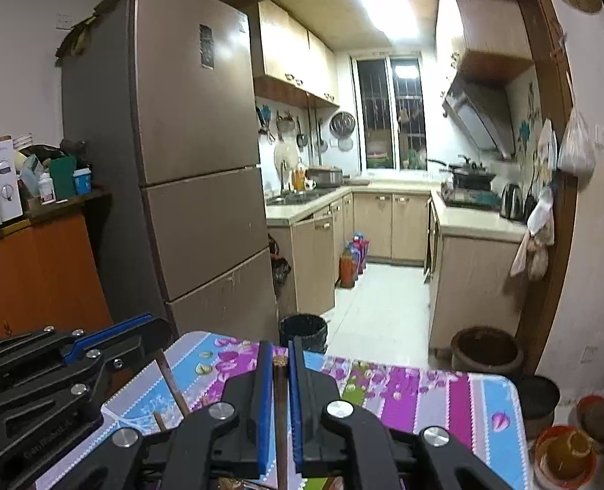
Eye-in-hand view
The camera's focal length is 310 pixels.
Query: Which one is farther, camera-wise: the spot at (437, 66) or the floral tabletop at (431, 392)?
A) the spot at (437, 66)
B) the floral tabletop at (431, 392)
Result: A)
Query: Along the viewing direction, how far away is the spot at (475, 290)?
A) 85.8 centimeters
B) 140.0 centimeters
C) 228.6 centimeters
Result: B)
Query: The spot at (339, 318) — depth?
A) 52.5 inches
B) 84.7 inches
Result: B)
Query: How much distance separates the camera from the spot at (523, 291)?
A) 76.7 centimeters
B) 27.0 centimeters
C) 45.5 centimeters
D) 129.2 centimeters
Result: D)
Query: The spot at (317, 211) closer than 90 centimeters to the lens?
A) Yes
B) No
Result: B)
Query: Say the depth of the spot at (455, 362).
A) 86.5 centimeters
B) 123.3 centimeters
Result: B)
